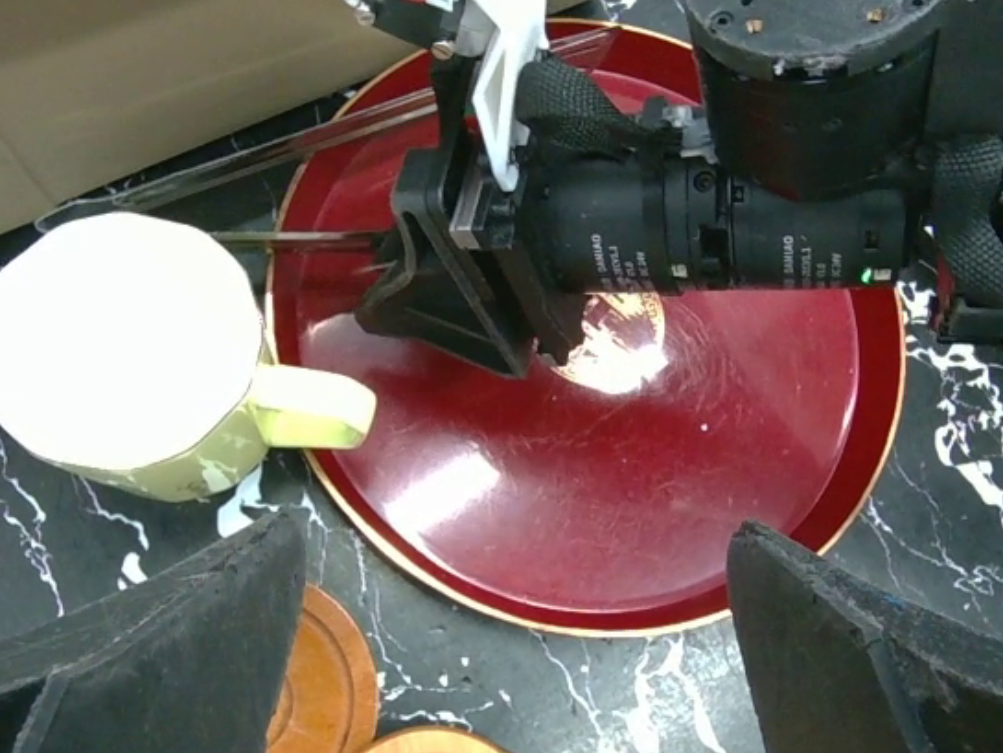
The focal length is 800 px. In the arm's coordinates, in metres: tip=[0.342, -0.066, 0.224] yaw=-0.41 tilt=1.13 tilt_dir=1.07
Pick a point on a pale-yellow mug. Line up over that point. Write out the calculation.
Pale-yellow mug: at (127, 363)
Where the gripper would land: (436, 587)
Gap right in the picture ≈ -0.102 m
Gap up in the picture ≈ 0.060 m
Picture right, in the arm's axes = (cos(yaw), sin(yaw)) = (cos(-0.41), sin(-0.41)) = (0.917, -0.399)
Picture up, in the arm's axes = (-sin(yaw), cos(yaw)) = (0.399, 0.917)
Move = gap right * picture right + gap up * picture up = -0.102 * (0.917, -0.399) + 0.060 * (0.399, 0.917) = (-0.070, 0.096) m
Target = tip + move = (0.342, -0.066) + (-0.070, 0.096) = (0.272, 0.030) m
Distance to move = sqrt((-0.070)^2 + 0.096^2) = 0.119 m
Already lined up (within 0.02 m)? 0.119 >= 0.02, so no
